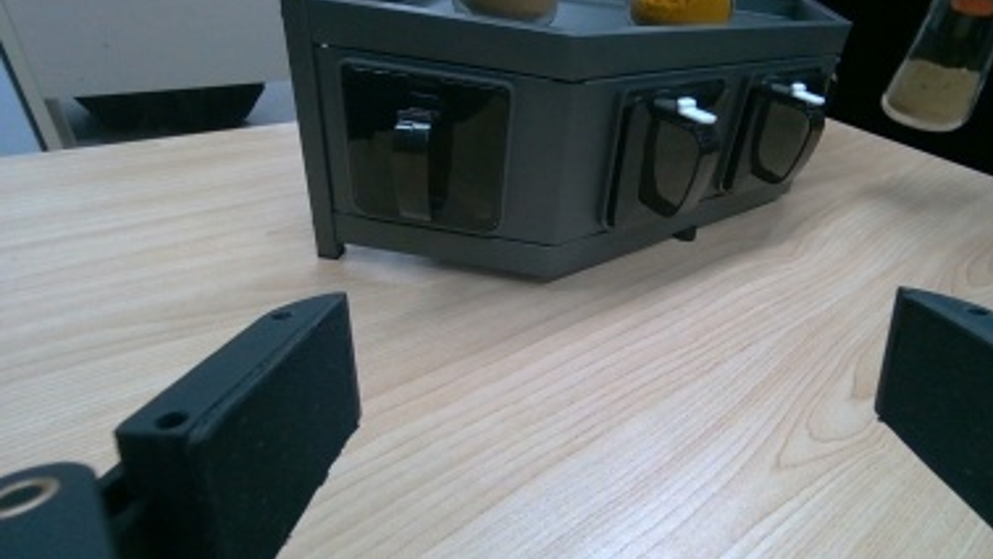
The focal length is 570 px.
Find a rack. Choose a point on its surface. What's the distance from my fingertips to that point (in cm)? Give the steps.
Where the fingertips would meet: at (605, 317), depth ≈ 11.4 cm
Rack: at (550, 108), depth ≈ 31.2 cm
Forward = object depth − fingertip depth = 31.2 − 11.4 = 19.8 cm
Right of the fingertips ≈ -1.3 cm
Down from the fingertips ≈ -10.1 cm
Straight-line distance = √(forward² + right² + down²) = √(19.8² + (-1.3)² + (-10.1)²) = 22.3 cm
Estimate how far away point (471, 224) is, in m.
0.355
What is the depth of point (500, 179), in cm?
33.7
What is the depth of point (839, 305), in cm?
40.1
